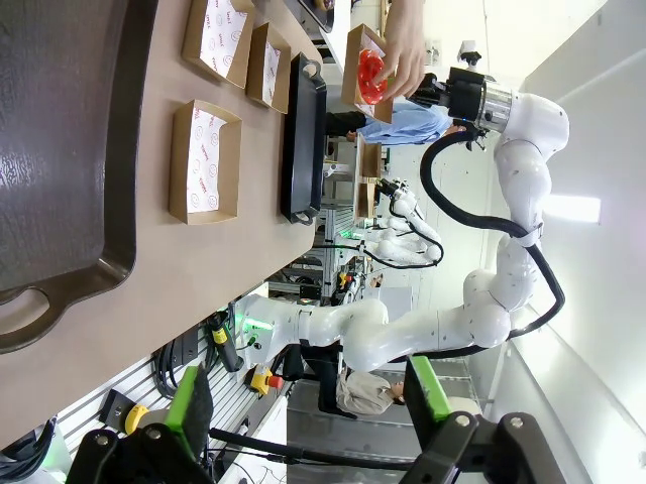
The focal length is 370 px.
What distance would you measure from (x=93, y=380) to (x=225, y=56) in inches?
17.59

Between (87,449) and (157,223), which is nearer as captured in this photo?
(87,449)

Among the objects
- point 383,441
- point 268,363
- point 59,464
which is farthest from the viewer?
point 383,441

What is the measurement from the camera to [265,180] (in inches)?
28.03

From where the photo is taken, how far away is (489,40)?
3540mm

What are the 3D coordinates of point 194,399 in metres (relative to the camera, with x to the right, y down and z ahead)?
(-0.040, 0.050, 0.110)

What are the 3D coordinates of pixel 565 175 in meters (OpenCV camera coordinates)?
(2.221, -0.656, 2.688)

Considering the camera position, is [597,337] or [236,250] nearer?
[236,250]

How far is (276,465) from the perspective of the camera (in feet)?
3.724

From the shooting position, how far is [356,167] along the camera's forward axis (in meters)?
2.316

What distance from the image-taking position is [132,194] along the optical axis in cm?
30.2

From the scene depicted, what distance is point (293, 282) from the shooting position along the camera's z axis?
8.704ft

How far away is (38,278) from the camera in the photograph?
0.229m

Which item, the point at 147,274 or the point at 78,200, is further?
the point at 147,274

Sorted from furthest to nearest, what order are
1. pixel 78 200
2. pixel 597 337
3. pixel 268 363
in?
pixel 597 337
pixel 268 363
pixel 78 200

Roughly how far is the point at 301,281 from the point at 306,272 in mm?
79

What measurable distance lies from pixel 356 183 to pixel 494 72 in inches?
111.58

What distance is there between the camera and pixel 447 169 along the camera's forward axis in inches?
180.03

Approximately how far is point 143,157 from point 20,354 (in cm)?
23.5

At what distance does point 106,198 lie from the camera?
0.976 ft

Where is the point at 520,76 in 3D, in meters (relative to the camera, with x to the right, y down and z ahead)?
(2.394, -2.036, 3.493)

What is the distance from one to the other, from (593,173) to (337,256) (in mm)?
2124

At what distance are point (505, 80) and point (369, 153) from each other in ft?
8.604
